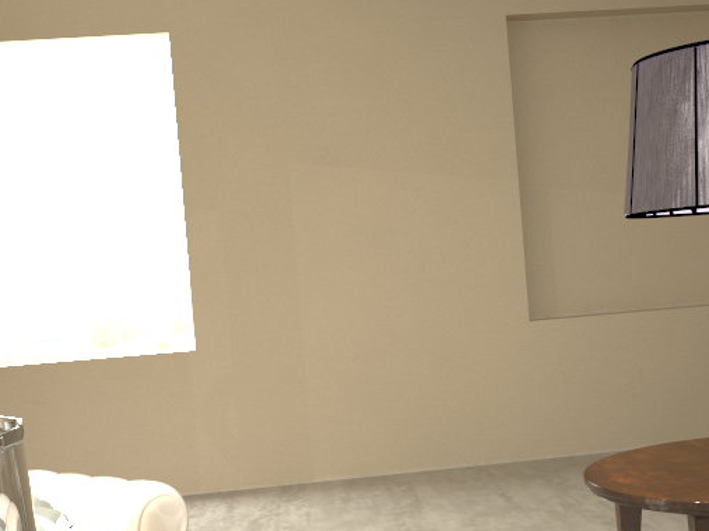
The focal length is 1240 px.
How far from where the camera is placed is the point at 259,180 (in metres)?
5.28

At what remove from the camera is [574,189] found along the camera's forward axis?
5.55m

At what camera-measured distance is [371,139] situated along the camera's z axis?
5.33 m

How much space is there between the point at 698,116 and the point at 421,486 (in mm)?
3284

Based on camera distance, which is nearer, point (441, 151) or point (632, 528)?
point (632, 528)

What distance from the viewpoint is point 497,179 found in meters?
5.37

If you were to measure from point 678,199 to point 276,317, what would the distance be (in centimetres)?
352

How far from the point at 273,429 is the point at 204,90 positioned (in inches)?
57.6

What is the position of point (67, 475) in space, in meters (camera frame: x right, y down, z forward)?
(-0.52, 0.39, 2.28)

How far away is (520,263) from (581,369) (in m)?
0.54

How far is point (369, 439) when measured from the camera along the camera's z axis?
531 cm

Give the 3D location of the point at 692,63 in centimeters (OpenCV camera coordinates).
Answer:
(52, -31, 188)

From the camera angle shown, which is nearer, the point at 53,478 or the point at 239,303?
the point at 53,478

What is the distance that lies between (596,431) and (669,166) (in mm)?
3647

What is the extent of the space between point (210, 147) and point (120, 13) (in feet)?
2.17

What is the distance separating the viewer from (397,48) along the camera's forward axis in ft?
17.5

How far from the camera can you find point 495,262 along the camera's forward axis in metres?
5.37

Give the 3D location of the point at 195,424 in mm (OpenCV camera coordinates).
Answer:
(-671, 671, 5251)

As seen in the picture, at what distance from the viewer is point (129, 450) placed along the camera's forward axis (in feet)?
17.1

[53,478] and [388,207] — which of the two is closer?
[53,478]

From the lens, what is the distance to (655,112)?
76.4 inches
